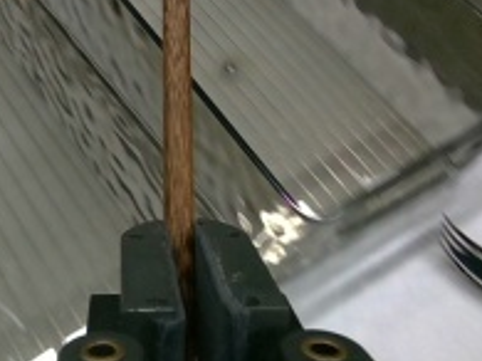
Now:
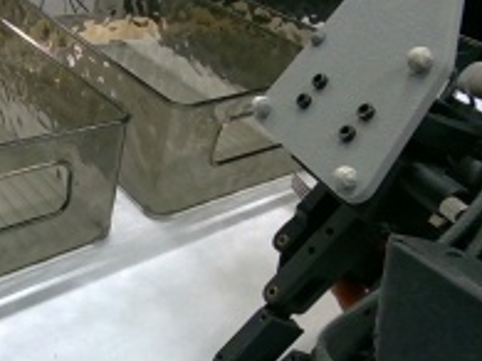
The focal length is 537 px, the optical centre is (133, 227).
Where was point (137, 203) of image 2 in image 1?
hidden
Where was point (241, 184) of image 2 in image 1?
[370, 231]
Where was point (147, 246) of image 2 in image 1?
hidden
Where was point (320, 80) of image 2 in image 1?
moved
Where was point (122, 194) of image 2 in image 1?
hidden
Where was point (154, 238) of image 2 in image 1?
hidden
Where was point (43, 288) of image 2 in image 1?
out of view
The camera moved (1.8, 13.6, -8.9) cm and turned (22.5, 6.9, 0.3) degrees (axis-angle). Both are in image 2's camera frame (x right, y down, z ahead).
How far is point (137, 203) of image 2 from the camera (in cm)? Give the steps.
In image 1: hidden, so can't triangulate
Depth by eye ≈ 33.3 cm
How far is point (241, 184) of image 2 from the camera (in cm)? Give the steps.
In image 1: (370, 231)
Lens distortion: small
With the camera's turn undone = (370, 231) rotated by (-22.5, -6.9, -0.3) degrees = (312, 448)
Shift in y = 448 - 184 = 264 px
Pixels from centre = 448 - 227 = 221 px
Depth = (focal length * move down - pixels from centre * move ahead) / shift = (537 * 13.6 - 221 * (-8.9)) / 264 = (7303.2 - (-1966.9)) / 264 = 9270.1 / 264 = 35.1 cm
